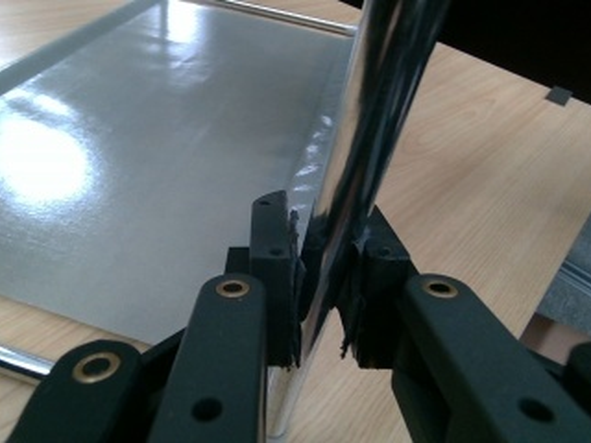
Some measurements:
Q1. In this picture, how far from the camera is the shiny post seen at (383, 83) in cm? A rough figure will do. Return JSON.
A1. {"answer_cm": 7}

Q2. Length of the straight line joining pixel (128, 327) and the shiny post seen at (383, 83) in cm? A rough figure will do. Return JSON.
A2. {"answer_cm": 16}

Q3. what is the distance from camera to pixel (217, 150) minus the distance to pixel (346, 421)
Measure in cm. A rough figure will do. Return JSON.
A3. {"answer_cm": 12}

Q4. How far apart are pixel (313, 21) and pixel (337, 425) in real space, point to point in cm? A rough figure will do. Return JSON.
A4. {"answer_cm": 47}

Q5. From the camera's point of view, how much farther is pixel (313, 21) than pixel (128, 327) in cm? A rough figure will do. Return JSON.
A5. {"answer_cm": 33}

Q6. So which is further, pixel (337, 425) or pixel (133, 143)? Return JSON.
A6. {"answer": "pixel (133, 143)"}

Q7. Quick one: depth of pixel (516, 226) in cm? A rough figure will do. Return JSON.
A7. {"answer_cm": 28}

